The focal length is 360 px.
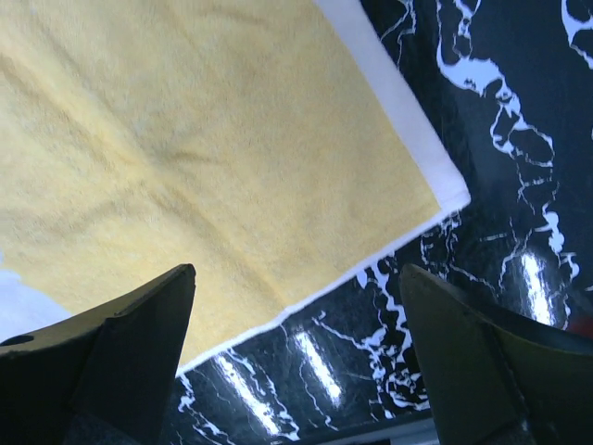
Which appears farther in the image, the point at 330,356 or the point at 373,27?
the point at 330,356

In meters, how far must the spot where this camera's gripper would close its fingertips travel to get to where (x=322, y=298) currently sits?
0.095

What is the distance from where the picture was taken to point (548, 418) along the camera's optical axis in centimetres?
6.3

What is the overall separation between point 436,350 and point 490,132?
0.126m

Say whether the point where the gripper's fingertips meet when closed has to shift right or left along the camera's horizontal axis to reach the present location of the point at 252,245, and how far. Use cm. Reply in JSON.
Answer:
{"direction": "left", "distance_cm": 2.7}

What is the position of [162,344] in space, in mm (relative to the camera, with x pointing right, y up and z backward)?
(-44, -38, -115)

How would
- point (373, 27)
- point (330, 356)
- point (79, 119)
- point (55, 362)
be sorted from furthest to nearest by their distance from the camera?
point (330, 356) → point (79, 119) → point (373, 27) → point (55, 362)

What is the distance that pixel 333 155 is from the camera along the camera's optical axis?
0.191m

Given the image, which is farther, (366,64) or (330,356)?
(330,356)

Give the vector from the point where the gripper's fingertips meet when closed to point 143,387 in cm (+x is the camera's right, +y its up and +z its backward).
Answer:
(-4.2, -2.6, 4.8)

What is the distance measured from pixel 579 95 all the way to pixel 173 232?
225 millimetres

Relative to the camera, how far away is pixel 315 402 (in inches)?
11.33

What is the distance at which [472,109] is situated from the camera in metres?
0.180

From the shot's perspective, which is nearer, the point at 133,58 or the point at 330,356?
the point at 133,58

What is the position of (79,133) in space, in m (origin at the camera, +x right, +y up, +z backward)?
(-0.118, 0.050, -0.191)

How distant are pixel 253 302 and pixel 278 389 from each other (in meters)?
0.090

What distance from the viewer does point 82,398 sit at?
0.243 feet

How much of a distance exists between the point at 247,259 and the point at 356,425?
183 millimetres

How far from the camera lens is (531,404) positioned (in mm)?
66

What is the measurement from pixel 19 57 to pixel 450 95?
0.213m

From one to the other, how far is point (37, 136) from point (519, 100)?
25.0cm

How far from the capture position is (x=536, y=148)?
188 mm

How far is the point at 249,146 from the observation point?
19.1 centimetres

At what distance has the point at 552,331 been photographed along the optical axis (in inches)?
3.19

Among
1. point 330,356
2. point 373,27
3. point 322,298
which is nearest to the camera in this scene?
point 373,27

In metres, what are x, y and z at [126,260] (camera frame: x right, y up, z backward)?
(-0.109, -0.022, -0.227)

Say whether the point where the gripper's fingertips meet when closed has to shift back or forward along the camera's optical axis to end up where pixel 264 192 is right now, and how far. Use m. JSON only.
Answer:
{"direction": "forward", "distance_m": 0.052}
